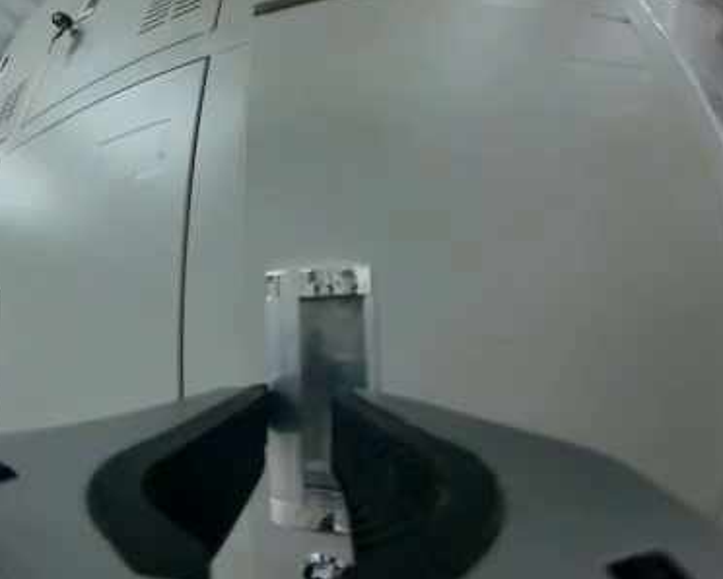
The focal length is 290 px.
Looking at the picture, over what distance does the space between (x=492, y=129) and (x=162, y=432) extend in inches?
6.52

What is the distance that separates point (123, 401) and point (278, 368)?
0.287 feet

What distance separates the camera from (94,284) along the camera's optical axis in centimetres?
12.4

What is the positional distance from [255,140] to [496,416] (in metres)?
0.161

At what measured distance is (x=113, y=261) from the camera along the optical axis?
0.124m

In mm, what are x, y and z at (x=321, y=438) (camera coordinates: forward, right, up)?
(123, -15, -65)

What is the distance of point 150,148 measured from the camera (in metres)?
0.129

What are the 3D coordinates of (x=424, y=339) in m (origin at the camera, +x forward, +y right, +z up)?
(0.114, 0.024, -0.019)

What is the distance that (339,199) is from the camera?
120 mm

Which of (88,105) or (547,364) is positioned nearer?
(547,364)

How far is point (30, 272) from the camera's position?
0.128m

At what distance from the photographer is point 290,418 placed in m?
0.121

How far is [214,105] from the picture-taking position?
0.423 feet

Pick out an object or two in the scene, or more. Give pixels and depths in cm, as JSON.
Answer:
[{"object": "grey locker door", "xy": [529, 208], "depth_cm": 11.6}]

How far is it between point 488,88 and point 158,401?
219 millimetres

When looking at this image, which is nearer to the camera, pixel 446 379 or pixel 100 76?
pixel 446 379

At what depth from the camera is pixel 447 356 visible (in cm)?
11.3
